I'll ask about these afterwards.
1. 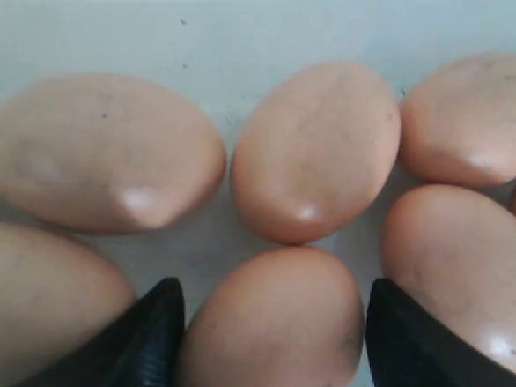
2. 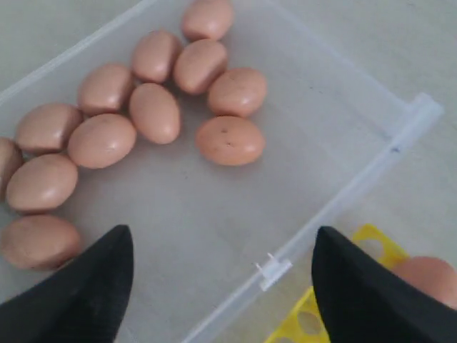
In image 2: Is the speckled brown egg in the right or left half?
left

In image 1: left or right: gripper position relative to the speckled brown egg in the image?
left

